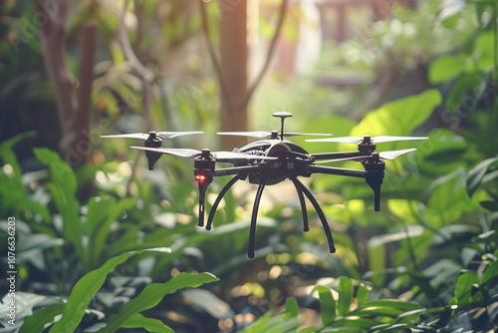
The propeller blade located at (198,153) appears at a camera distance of 1.55 m.
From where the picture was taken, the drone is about 1.54 m away.
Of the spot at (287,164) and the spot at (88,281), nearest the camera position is the spot at (287,164).
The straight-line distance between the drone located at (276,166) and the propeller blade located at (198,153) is 0.15 m.
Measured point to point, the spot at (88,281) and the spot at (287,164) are 0.83 m apart.
